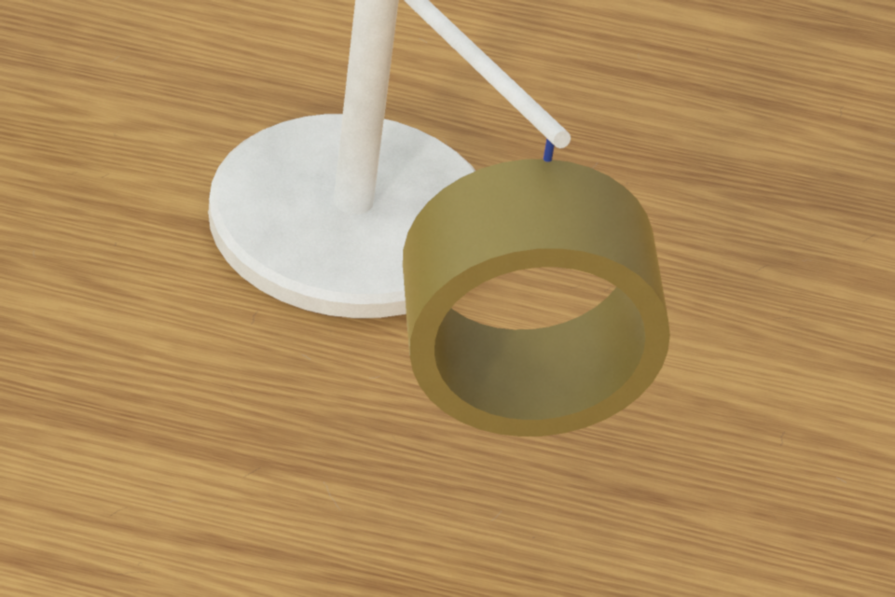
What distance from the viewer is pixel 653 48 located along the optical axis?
1390mm

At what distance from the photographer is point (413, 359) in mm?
1039

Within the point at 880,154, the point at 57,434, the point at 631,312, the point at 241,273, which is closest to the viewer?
the point at 631,312

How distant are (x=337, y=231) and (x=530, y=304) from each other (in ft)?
0.291

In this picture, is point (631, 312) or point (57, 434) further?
point (57, 434)

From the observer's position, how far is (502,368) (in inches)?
42.58

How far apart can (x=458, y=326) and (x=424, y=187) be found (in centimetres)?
19.9

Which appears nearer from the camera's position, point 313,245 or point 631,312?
point 631,312

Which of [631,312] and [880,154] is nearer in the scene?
[631,312]

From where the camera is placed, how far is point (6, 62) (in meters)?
1.327

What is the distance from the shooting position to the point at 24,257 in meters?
1.233

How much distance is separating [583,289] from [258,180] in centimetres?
14.9

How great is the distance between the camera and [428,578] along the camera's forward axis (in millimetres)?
1125

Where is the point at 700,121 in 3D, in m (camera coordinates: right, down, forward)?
(0.118, -0.082, 1.352)

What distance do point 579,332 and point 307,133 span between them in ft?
0.808

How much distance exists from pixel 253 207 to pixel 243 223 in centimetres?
1.1

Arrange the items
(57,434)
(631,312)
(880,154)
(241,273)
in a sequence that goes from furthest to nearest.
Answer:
(880,154) → (241,273) → (57,434) → (631,312)

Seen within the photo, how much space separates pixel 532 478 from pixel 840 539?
0.126 metres

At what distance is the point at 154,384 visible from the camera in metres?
1.186

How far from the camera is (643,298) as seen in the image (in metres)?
1.026

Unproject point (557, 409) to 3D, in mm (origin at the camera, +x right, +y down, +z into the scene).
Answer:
(40, 41, 1067)

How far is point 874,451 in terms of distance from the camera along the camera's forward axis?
120.4 cm

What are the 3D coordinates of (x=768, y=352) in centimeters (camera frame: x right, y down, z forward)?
(13.8, 2.3, 124.1)
